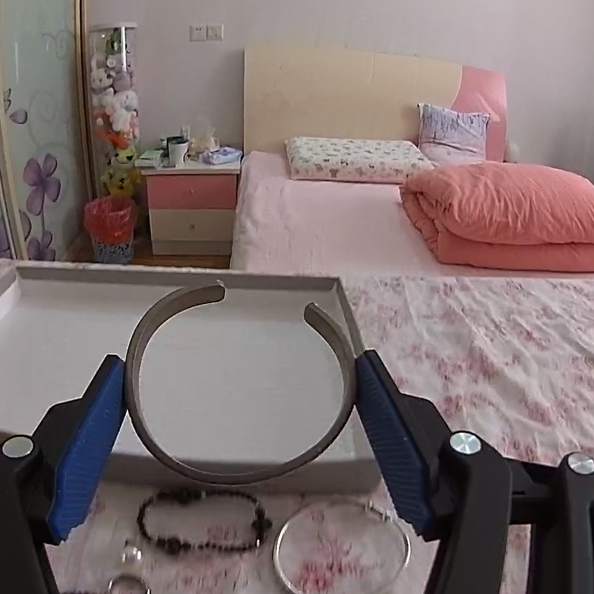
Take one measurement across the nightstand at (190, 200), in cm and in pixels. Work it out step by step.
Physical span ≈ 46.2 cm
Edges: (190, 162), (190, 255)
Apparent span = 255 - 162 = 93 px
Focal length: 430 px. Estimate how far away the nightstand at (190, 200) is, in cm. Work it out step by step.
Distance from the camera = focal length * physical span / apparent span = 430 * 46.2 / 93 = 213.6 cm
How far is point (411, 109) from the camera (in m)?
2.039
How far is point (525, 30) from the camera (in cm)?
185.4
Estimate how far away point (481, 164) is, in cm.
126.5
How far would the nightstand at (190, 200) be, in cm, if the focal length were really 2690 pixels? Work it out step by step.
Distance from the camera = focal length * physical span / apparent span = 2690 * 46.2 / 93 = 1336.3 cm
